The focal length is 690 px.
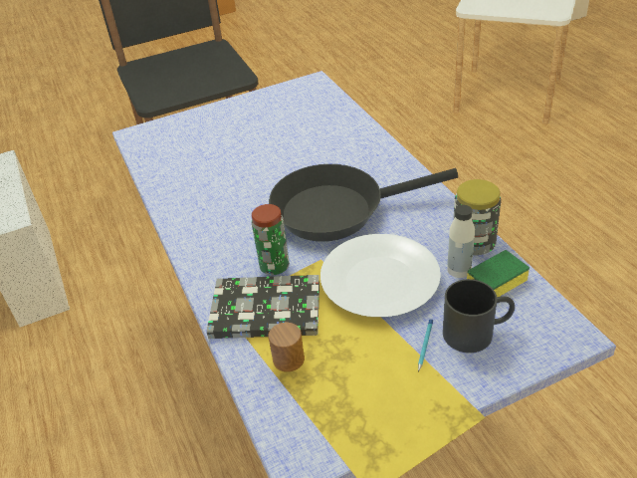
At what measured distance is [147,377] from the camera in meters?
2.059

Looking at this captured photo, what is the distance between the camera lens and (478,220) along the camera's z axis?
130.4 cm

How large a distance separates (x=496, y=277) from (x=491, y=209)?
12.8 cm

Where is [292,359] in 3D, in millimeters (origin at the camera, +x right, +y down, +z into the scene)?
(-44, 204, 1167)

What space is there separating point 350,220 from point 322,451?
0.552 m

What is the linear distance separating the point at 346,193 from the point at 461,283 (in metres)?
0.437

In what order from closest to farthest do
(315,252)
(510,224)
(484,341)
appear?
(484,341), (315,252), (510,224)

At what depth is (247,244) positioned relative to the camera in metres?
1.449

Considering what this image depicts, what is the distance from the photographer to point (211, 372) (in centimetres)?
205.4

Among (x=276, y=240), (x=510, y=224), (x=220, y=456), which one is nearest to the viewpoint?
(x=276, y=240)

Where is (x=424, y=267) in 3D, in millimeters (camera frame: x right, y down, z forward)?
(204, 55, 1335)

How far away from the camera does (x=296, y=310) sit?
1268 mm

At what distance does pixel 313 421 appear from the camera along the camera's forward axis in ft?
3.631

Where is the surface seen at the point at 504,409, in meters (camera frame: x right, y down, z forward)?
(0.503, 0.463, 1.879)

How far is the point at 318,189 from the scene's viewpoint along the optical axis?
156.7 cm

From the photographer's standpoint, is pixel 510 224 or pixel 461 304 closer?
pixel 461 304

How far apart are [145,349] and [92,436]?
32.0 cm

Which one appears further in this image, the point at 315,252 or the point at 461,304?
the point at 315,252

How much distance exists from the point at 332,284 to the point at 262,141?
564 mm

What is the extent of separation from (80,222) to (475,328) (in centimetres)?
192.4

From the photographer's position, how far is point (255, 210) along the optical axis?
1.307 metres

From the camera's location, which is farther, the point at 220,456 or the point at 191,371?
the point at 191,371

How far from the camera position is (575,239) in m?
2.367
